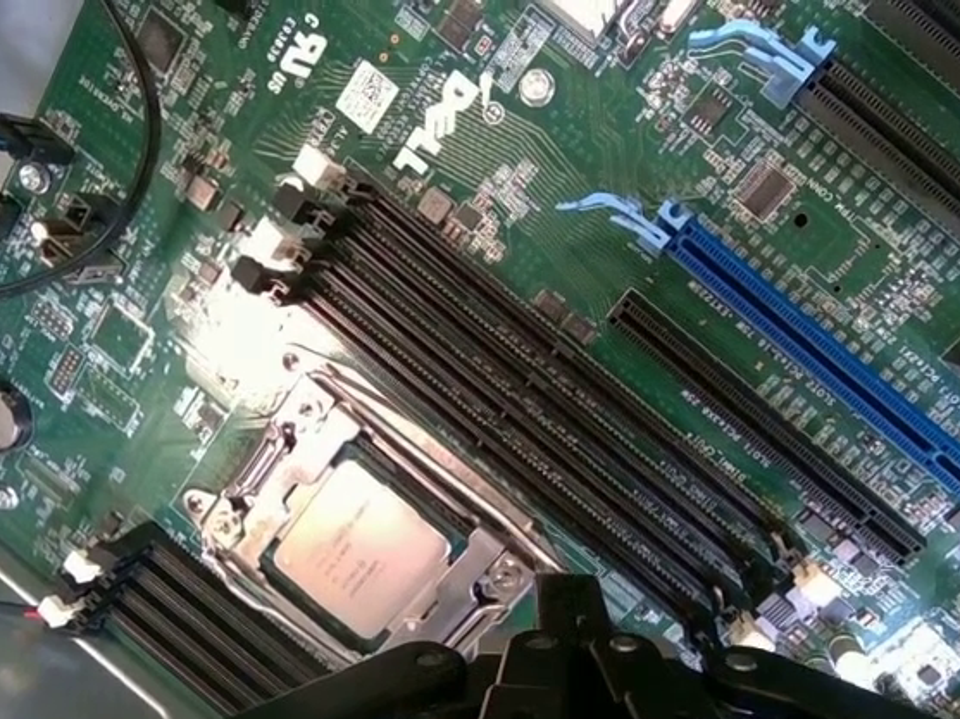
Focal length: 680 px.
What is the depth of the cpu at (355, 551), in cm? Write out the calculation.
True size ≈ 3.8 cm
Opposite edges: (305, 507), (410, 599)
Size in pixels = √((410 − 305)² + (599 − 507)²) = 140 px
Distance from the camera = focal length × true size ÷ size in pixels = 680 × 3.8 ÷ 140 = 18.5 cm
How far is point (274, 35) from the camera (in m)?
0.16
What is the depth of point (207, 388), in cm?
19.2
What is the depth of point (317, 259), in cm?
16.9
